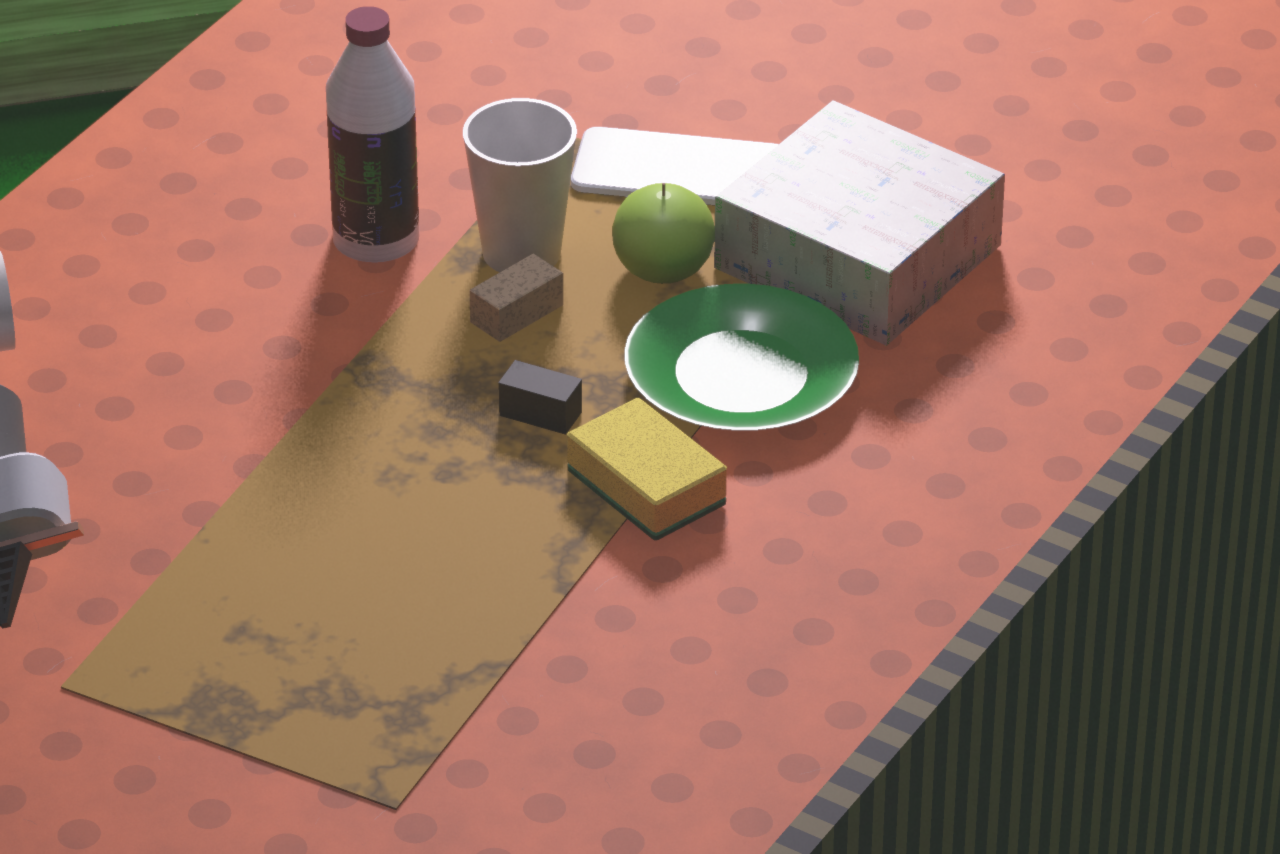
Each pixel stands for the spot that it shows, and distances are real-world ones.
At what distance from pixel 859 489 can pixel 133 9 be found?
180.2 centimetres

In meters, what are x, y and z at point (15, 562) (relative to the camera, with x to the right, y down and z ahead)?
(-0.365, 0.079, 2.971)

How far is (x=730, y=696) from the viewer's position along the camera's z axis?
127.04 inches

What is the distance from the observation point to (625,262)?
3532 millimetres

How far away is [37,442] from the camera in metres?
3.421

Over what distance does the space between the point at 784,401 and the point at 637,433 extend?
12.5 cm

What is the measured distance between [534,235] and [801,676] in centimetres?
44.9

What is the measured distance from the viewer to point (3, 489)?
297.0 centimetres

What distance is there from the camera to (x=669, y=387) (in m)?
3.450

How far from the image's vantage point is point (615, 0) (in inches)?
150.57

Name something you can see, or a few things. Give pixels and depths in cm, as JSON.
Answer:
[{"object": "box", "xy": [516, 297], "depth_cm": 349.3}, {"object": "sponge", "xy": [646, 469], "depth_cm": 334.5}]

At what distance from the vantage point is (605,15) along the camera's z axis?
3.809 metres

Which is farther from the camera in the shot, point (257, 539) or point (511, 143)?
point (511, 143)

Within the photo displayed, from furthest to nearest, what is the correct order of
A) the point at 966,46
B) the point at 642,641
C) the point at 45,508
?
the point at 966,46
the point at 642,641
the point at 45,508

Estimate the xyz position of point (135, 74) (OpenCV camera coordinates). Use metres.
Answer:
(-0.507, -0.354, 5.110)

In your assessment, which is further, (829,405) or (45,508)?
(829,405)

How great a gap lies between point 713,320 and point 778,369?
6.6 cm

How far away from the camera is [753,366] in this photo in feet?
11.403
